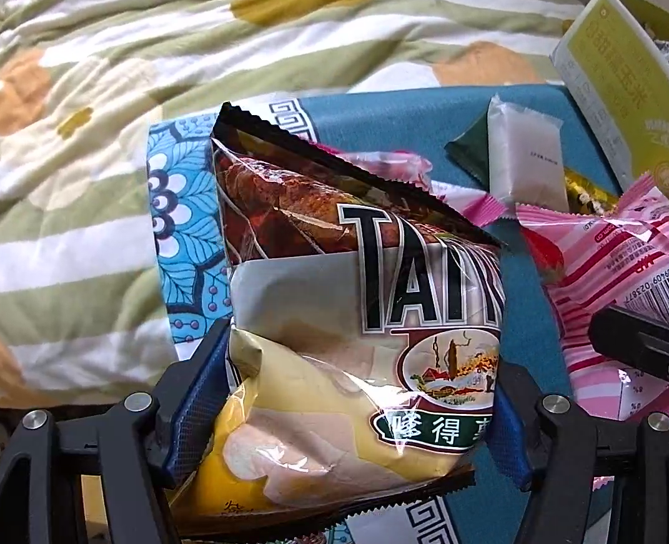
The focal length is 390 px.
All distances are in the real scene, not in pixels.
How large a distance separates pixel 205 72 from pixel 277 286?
570 millimetres

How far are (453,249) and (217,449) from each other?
0.244 feet

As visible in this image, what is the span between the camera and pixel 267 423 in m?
0.076

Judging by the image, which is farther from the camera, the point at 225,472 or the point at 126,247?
the point at 126,247

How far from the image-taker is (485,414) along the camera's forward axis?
0.082 m

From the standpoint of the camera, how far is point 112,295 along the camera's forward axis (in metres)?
0.440

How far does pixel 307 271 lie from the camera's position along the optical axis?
8.4 centimetres

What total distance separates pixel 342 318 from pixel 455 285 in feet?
0.095

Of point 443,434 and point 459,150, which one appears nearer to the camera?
point 443,434

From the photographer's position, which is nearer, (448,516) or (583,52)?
(448,516)

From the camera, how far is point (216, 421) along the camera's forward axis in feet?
0.279

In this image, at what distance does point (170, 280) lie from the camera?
24.0cm

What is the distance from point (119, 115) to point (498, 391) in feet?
1.974

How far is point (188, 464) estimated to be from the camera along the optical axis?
71mm

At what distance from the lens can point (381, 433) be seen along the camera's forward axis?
2.98 inches

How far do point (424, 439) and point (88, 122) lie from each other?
2.032 feet

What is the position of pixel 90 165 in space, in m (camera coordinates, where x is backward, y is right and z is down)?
(-0.466, -0.360, -0.145)

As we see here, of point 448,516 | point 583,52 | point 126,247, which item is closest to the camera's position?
point 448,516

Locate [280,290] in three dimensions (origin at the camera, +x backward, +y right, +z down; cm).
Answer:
(-8.5, -1.2, 0.4)

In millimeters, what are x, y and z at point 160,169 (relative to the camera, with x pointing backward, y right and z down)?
(-262, -132, -74)

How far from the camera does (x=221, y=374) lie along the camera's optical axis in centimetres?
9.6

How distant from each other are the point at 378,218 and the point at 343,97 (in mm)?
269

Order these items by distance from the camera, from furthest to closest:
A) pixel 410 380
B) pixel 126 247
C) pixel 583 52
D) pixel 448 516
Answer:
pixel 126 247 → pixel 583 52 → pixel 448 516 → pixel 410 380
